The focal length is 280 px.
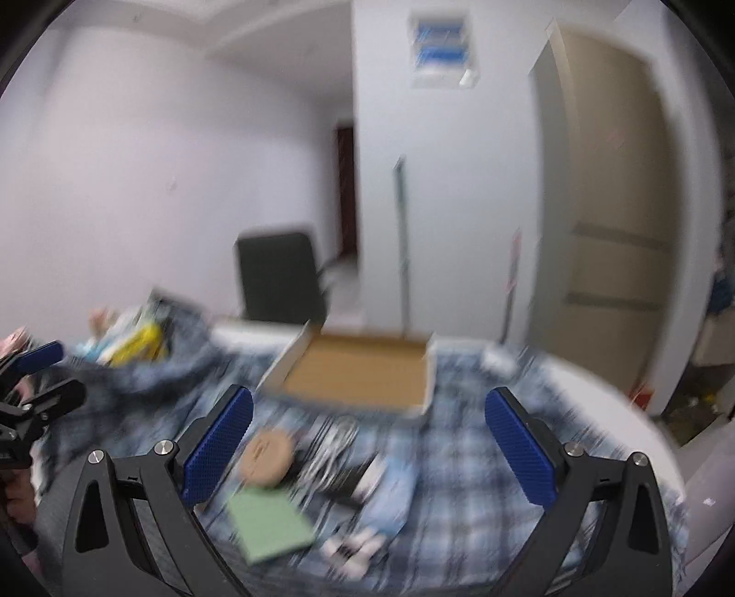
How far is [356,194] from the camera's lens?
402.0 cm

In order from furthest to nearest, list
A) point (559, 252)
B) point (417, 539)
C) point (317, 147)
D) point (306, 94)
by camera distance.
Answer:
point (317, 147) > point (306, 94) > point (559, 252) > point (417, 539)

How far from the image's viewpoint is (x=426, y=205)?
134.7 centimetres

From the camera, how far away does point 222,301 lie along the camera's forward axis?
7.116 ft

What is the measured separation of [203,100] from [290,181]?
1525 mm

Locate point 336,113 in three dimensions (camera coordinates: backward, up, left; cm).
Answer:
(-361.6, 299.7, 45.3)

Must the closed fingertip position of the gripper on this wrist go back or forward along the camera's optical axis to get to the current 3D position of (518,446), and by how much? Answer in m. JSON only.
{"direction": "back", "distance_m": 0.051}

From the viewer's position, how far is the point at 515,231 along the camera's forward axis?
124.7 cm

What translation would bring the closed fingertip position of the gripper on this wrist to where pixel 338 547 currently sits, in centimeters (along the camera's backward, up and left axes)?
(-4.8, -17.2, 2.5)

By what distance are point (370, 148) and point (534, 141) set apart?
33.90 inches

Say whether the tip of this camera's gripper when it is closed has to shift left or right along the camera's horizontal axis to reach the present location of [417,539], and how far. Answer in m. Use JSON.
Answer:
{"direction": "right", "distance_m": 0.049}

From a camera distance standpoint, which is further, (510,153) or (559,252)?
(510,153)

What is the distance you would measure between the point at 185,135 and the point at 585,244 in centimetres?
243.2

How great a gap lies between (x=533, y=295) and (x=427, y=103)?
114.1 centimetres

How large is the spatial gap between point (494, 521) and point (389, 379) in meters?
0.28

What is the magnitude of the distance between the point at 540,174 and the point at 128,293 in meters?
2.41

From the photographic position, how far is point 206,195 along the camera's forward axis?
182.7 cm

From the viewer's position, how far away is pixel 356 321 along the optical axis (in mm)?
2514

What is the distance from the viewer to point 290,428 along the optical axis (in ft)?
1.16

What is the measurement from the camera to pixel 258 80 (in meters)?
2.01

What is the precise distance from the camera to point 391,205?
1402mm

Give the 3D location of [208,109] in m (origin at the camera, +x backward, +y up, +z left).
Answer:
(-1.586, 1.576, 1.260)

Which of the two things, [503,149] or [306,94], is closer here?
[503,149]

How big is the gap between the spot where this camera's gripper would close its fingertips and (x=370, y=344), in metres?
0.39

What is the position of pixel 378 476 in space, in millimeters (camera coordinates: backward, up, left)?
(-232, -161, -12)

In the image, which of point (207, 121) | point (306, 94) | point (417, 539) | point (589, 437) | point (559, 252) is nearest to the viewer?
point (417, 539)

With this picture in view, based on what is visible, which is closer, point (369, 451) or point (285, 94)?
point (369, 451)
